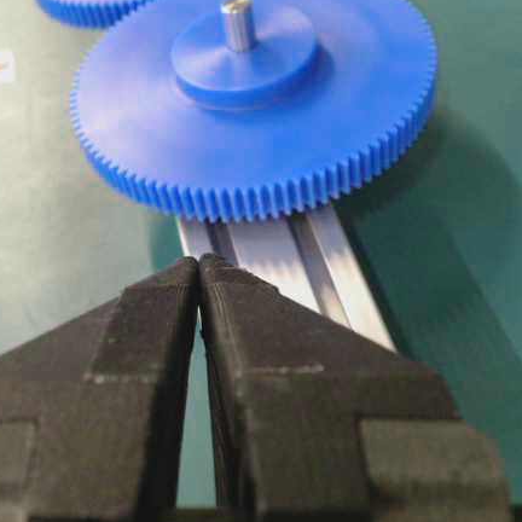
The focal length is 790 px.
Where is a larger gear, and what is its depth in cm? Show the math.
Pixel: (199, 129)
Endpoints: (81, 142), (434, 45)
Span in pixels = √((434 - 81)² + (142 - 45)²) = 366 px
True span ≈ 14.5 cm
Depth = focal length × true span / span in pixels = 790 × 14.5 / 366 = 31.3 cm
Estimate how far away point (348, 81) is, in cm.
30.5
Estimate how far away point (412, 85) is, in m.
0.30
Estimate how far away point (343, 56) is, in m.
0.32
